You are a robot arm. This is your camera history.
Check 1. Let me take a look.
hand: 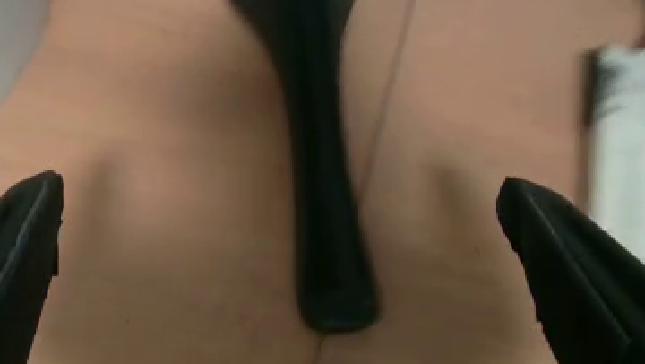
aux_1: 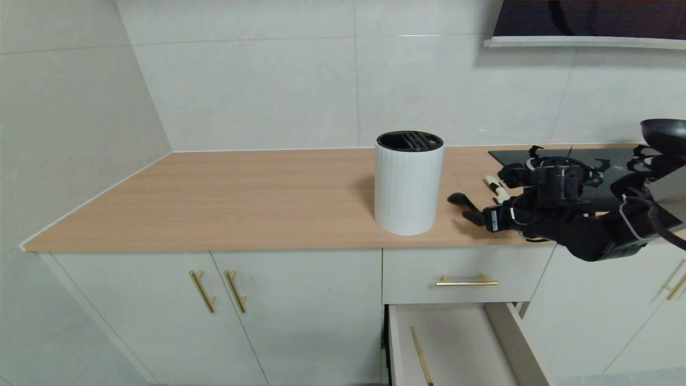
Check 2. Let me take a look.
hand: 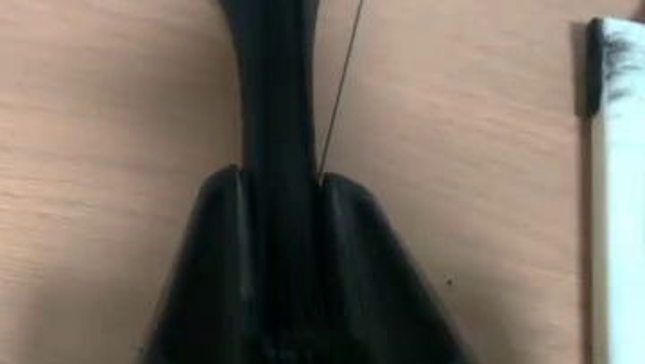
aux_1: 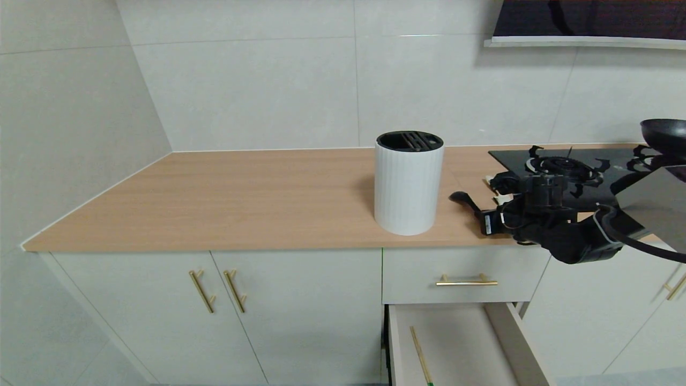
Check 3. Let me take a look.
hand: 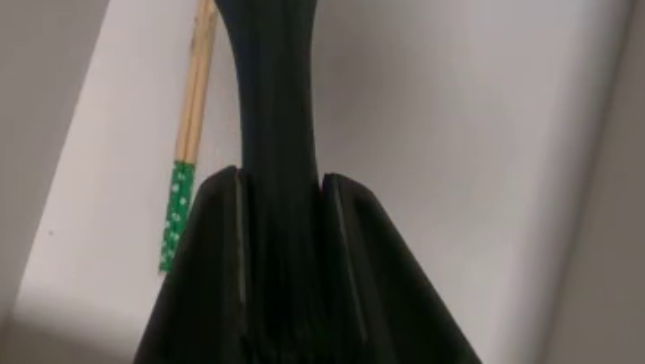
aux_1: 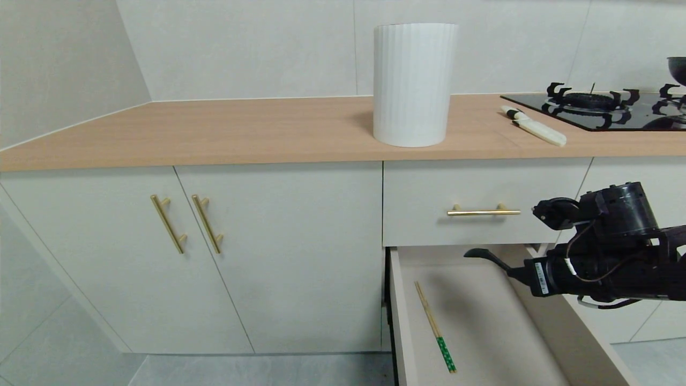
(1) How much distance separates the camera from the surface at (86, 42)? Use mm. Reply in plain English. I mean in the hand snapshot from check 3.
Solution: From the lens, the surface at (86, 42) is about 369 millimetres away.
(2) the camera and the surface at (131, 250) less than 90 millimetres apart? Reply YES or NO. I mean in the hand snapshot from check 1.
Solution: NO
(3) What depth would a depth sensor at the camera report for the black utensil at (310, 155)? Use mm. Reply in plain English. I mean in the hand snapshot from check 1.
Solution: The black utensil at (310, 155) has a depth from the camera of 186 millimetres.
